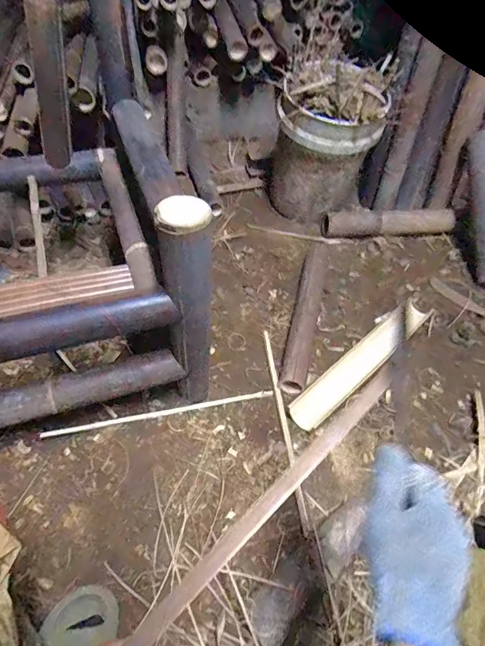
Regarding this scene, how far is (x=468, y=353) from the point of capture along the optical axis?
971mm

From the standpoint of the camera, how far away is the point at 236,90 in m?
1.503

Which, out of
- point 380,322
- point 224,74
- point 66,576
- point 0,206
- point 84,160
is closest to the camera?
point 66,576

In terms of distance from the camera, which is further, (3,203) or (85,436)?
(3,203)

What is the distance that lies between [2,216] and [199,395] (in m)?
0.854

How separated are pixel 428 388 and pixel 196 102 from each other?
1298 millimetres

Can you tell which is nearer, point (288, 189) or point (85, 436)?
point (85, 436)

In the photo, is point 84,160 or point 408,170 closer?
point 84,160

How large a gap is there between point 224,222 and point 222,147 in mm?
435

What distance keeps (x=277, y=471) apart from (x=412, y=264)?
796mm

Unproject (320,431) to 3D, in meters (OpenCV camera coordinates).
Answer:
(0.165, 0.230, 0.817)

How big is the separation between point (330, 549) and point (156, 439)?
1.233 feet

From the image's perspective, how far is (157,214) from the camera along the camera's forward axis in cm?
48.9

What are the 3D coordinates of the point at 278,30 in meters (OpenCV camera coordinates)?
(0.130, -1.050, 1.379)

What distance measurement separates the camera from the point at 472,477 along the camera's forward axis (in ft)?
2.472

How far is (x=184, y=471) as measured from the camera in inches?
29.07

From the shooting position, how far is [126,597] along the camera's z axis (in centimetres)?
60.5

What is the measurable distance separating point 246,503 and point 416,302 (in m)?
0.711

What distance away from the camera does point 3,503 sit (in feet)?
2.266

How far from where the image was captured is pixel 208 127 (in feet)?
5.092

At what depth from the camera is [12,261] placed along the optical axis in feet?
3.583

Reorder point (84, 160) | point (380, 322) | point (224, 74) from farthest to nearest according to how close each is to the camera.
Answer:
point (224, 74)
point (380, 322)
point (84, 160)

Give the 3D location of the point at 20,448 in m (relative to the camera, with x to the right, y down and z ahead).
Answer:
(-0.436, 0.247, 0.756)
